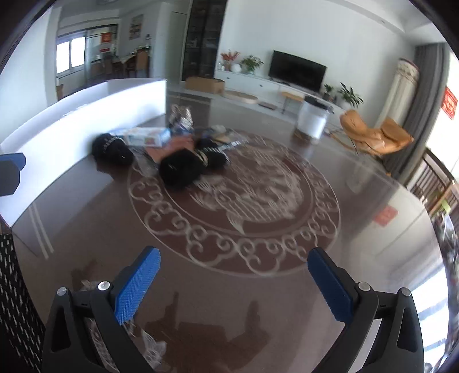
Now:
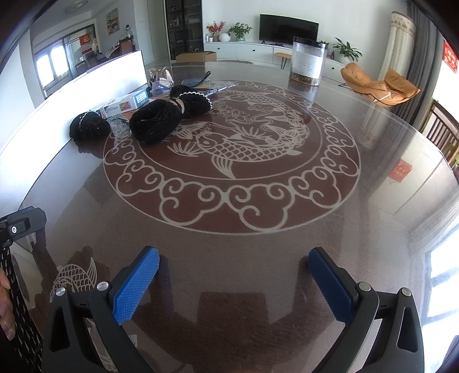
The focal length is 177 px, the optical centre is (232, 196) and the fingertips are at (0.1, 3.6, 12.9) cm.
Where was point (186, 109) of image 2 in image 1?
[208, 164]
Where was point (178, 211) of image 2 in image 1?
[202, 254]
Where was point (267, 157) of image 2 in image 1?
[268, 218]
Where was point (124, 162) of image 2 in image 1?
[151, 200]
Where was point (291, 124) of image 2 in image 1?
[289, 187]
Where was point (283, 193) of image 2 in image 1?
[278, 248]
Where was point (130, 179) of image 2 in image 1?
[159, 219]
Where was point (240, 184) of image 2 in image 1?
[248, 238]
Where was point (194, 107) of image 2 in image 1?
[215, 163]
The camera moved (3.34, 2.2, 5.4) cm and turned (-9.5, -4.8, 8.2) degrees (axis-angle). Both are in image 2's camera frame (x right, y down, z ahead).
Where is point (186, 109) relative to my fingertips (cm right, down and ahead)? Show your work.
Same point in image 1: (208, 164)
Lens distortion: too large to triangulate
Depth by eye ≈ 20.0 cm
Right of the camera ≈ -5.8 cm
Down from the camera ≈ -11.1 cm
From the fingertips = (right, down, depth) − fingertips = (-5.8, -11.1, 20.0) − (0.1, 3.6, 12.9) = (-5.9, -14.7, 7.1) cm
Between the fingers? no
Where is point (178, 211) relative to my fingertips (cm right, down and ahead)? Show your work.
Same point in image 1: (202, 254)
Lens distortion: small
With the camera's turn undone = (202, 254) rotated by (9.5, 4.8, -8.2) degrees = (224, 225)
Disparity in x = 224 − 178 = 46 px
Pixels from centre = 224 − 232 = -8 px
Depth = (focal length × move right − pixels from centre × move ahead) / disparity = (177 × 3.34 − (-8) × 5.4) / 46 = (591.18 − (-43.2)) / 46 = 634.38 / 46 = 13.8 cm
Right of the camera = (x − centre x) × depth / focal length = (178 − 232) × 13.8 / 177 = -4.2 cm
Down from the camera = (y − centre y) × depth / focal length = (211 − 196) × 13.8 / 177 = 1.2 cm
From the fingertips = (right, down, depth) − fingertips = (-4.2, 1.2, 13.8) − (0.1, 3.6, 12.9) = (-4.3, -2.4, 0.9) cm
Between the fingers? no
